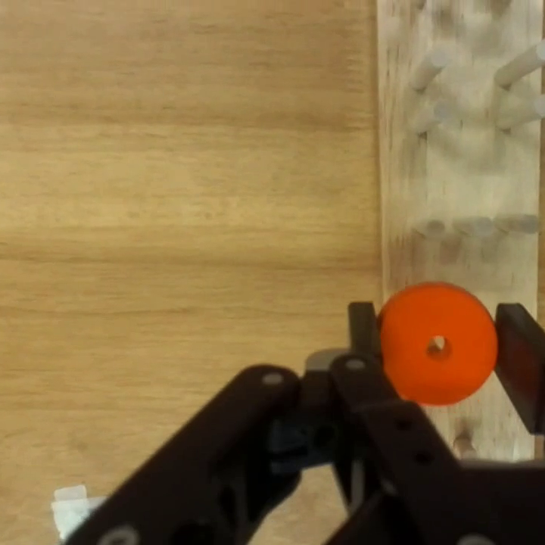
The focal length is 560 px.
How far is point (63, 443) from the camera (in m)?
0.213
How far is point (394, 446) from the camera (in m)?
0.091
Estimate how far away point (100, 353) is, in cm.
20.8
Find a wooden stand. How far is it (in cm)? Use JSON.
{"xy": [465, 107], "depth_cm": 19.1}
